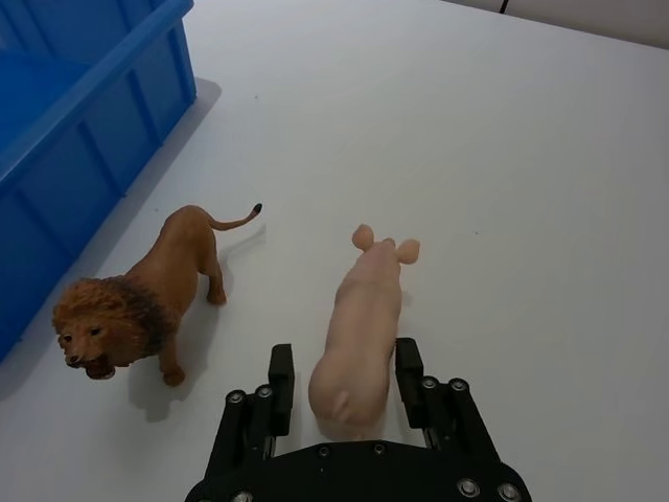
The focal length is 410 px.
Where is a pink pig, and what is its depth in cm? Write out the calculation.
Pixel: (364, 314)
Edge pixels: (328, 328), (395, 342)
Size in the image = √((395 − 328)² + (342 − 328)²) = 68 px
Physical size ≈ 2.8 cm
Distance = focal length × physical size / size in the image = 410 × 2.8 / 68 = 16.9 cm
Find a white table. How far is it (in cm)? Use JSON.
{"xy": [502, 156], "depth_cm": 29.5}
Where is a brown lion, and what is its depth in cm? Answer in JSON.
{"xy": [147, 299], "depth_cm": 14.7}
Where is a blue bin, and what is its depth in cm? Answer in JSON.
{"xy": [74, 135], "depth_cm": 19.3}
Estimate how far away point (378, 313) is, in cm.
17.2
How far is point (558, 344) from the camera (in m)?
0.21
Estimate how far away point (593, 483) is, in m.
0.17
